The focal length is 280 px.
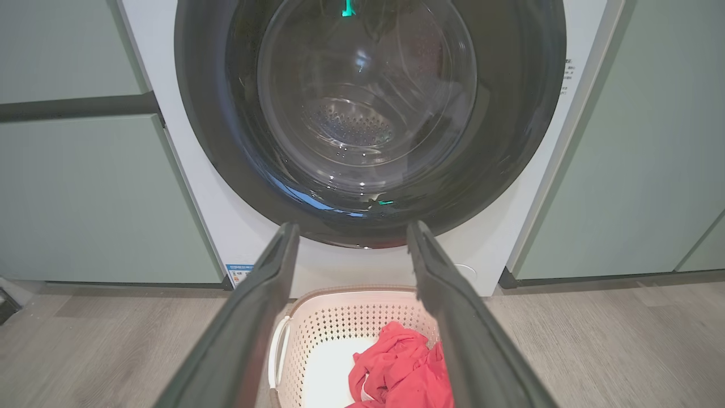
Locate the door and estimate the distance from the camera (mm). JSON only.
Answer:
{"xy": [368, 113], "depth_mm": 424}

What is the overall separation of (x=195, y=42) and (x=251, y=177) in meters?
0.188

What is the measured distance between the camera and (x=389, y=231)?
18.52 inches

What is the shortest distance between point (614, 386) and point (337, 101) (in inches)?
28.82

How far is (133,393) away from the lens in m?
0.525

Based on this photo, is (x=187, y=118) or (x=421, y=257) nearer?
(x=421, y=257)

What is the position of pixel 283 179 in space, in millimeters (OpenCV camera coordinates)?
(-123, -27, 444)

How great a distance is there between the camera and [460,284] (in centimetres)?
7.5

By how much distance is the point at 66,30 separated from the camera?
333 millimetres

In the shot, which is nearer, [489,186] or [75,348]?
[489,186]

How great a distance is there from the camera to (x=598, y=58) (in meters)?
0.364

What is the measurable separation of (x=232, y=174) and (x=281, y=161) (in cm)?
7.6

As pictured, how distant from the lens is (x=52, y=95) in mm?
381

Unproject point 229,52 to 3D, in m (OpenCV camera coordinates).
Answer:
(-0.166, -0.182, 0.347)

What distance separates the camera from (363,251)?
1.825 feet

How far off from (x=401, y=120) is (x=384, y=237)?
0.194m

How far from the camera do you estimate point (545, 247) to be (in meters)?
0.561

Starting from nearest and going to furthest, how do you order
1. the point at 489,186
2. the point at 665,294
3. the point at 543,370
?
the point at 489,186 → the point at 543,370 → the point at 665,294
